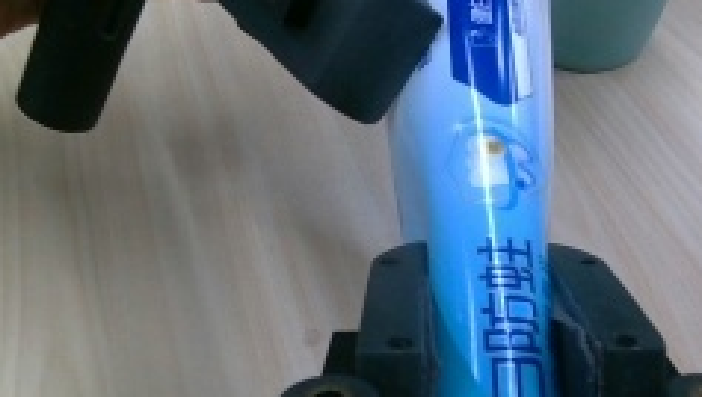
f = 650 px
Q1. Tell me how far it is between the surface at (333, 42) and the tube at (496, 351). In millimeters, please.
A1. 57

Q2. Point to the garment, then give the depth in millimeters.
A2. not in the image

Q3. Range to the surface at (534, 374)? In millimeters, please.
A3. 81

